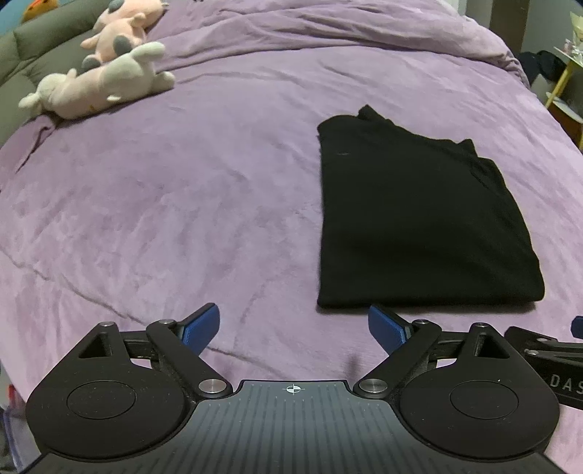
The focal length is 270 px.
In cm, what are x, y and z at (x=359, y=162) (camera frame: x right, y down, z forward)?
(7.2, -8.4, 27.8)

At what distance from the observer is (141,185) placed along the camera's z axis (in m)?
0.334

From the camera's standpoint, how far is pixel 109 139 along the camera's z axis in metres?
0.440

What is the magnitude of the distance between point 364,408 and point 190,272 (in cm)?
22.2

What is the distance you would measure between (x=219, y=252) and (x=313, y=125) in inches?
9.44

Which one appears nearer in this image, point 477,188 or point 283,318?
point 283,318

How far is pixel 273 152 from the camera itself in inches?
13.56

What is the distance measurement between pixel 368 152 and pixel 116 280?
1.025 ft

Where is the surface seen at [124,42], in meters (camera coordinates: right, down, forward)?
(-0.610, -0.717, 0.643)

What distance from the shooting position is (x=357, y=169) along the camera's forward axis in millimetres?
270

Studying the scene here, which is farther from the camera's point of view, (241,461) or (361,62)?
(361,62)

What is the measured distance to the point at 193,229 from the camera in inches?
10.85

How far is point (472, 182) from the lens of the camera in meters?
0.250

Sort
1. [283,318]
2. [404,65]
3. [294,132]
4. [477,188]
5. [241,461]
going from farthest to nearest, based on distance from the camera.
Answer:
1. [404,65]
2. [294,132]
3. [477,188]
4. [283,318]
5. [241,461]

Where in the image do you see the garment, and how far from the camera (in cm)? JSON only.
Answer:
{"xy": [419, 219], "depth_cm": 21.8}

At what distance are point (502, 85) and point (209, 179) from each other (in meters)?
0.806

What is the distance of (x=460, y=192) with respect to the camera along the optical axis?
0.770ft

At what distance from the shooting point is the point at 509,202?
226mm
